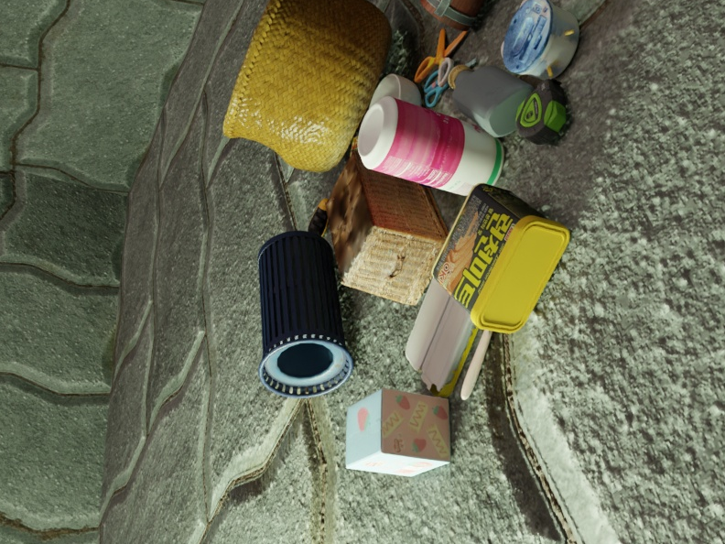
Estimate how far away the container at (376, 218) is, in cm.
115.3
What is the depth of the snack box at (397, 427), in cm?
100.5
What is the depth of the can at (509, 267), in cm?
90.4
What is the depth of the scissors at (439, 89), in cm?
118.9
